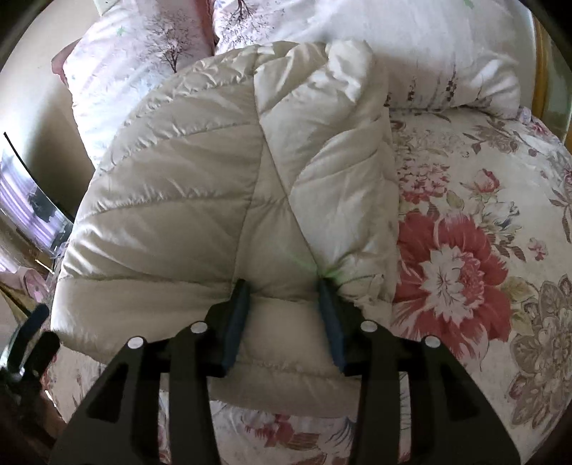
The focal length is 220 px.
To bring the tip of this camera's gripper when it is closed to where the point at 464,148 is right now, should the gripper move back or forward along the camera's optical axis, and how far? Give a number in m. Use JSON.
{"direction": "forward", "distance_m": 0.053}

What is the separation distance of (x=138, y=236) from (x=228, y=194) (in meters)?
0.054

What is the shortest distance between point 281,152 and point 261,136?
0.019m

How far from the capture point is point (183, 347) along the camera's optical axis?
61 millimetres

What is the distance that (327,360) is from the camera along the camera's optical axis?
0.080m

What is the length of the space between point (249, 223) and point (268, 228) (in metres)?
0.010

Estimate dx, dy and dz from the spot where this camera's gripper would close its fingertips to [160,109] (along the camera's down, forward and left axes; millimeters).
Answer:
(-141, 12, 105)

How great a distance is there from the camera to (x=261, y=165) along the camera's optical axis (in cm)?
11.3

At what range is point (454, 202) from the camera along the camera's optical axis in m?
0.150

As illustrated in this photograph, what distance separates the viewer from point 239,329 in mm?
82

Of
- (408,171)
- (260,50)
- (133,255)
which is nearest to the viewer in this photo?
(133,255)

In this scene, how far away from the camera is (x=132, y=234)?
3.84 inches

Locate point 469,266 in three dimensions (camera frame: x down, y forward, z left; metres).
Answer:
(0.023, 0.117, -0.134)

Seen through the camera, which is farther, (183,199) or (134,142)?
(134,142)

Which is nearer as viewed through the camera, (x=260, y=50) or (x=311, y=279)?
(x=311, y=279)

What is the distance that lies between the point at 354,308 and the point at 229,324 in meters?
0.051

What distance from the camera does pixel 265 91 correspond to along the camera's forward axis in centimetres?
12.1

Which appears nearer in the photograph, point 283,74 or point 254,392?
point 254,392

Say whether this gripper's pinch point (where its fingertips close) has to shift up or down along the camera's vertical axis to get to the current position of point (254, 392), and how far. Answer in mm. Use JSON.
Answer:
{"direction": "down", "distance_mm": 30}

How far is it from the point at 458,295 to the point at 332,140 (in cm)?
12.9

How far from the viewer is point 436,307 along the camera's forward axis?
0.367 feet

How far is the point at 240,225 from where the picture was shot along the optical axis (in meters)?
0.108

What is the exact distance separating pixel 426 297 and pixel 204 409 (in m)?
0.138

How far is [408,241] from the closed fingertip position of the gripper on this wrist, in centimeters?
9.7

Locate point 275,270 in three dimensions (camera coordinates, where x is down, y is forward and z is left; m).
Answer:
(0.018, 0.105, 0.005)

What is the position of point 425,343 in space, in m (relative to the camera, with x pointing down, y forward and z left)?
(0.039, 0.060, -0.050)

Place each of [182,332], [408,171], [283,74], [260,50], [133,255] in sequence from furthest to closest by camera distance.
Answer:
1. [408,171]
2. [260,50]
3. [283,74]
4. [133,255]
5. [182,332]
